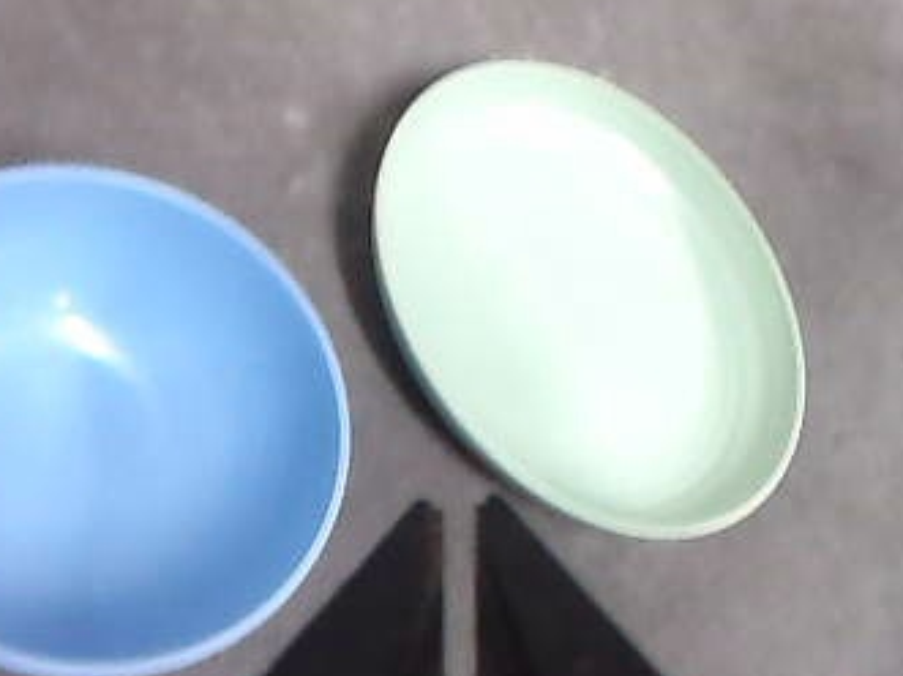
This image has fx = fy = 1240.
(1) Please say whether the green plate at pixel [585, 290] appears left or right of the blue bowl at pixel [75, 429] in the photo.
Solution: Right
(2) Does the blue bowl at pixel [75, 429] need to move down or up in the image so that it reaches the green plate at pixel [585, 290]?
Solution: Up
